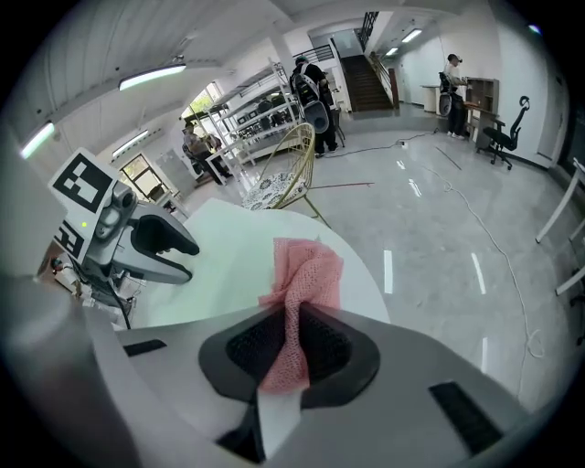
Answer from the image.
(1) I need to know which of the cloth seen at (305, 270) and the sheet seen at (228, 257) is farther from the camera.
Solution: The sheet.
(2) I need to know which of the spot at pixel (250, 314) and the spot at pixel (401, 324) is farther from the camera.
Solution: The spot at pixel (401, 324).
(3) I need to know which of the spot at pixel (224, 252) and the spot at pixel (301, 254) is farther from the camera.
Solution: The spot at pixel (224, 252).
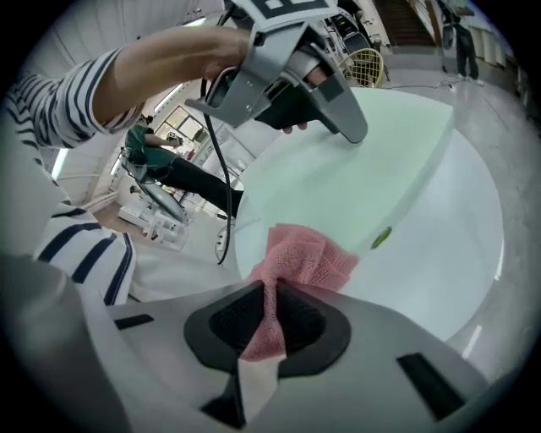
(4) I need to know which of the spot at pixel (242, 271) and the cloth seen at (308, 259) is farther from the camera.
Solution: The spot at pixel (242, 271).
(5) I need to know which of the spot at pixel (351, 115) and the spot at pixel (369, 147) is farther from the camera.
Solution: The spot at pixel (369, 147).
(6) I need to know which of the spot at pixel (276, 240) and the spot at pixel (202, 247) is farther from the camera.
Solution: The spot at pixel (202, 247).
